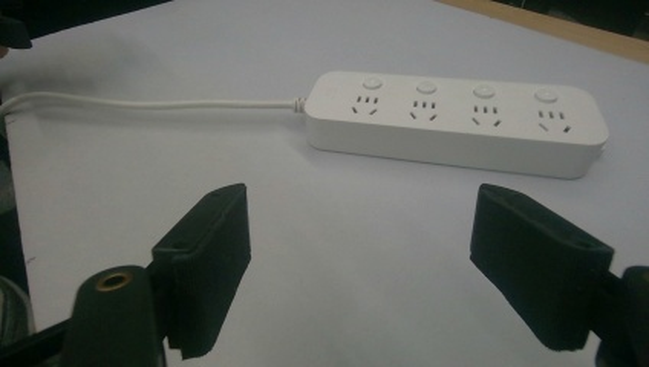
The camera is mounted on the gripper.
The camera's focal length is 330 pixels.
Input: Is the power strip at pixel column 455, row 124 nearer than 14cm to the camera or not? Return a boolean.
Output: False
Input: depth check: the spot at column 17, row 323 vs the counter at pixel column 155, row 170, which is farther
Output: The counter at pixel column 155, row 170.
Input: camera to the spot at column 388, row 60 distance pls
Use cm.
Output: 34.6cm.
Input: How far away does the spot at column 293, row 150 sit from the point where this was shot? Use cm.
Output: 26.3cm.
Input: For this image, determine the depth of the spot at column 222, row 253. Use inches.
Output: 3.1in.
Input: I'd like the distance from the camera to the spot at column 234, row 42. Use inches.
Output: 16.0in.
